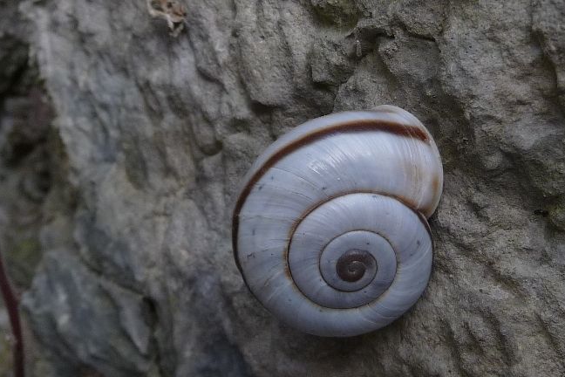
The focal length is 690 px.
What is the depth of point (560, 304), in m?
0.06
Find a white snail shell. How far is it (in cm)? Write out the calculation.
Location: (341, 221)
Edge pixels: (289, 324), (397, 107)
Apparent size = √((397 - 289)² + (324 - 107)²) = 242 px
Real size ≈ 2.2 cm
Depth = focal length × real size / apparent size = 690 × 2.2 / 242 = 6.3 cm
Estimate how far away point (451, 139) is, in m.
0.07
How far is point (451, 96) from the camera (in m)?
0.06
